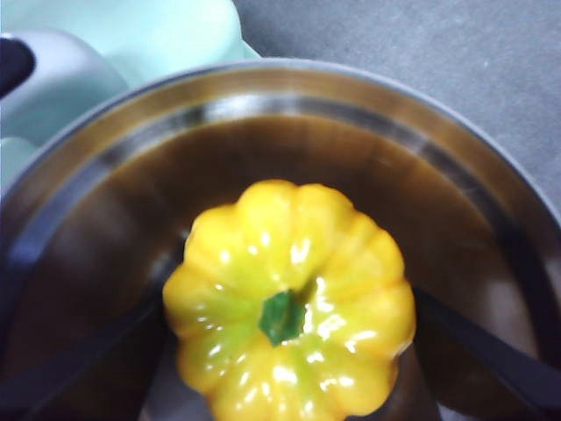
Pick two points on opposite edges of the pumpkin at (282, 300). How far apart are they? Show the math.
Actual size ≈ 6.5 cm
Edges: (164, 300), (413, 300)
Size in pixels = 413 − 164 = 249 px
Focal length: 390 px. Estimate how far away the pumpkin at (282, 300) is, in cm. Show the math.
Distance from the camera = focal length × actual size ÷ size in pixels = 390 × 6.5 ÷ 249 = 10.2 cm
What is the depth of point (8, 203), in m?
0.087
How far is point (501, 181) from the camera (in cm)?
10.0
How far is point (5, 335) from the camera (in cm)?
9.8
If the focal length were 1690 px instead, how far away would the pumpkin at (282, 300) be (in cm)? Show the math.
Distance from the camera = focal length × actual size ÷ size in pixels = 1690 × 6.5 ÷ 249 = 44.1 cm
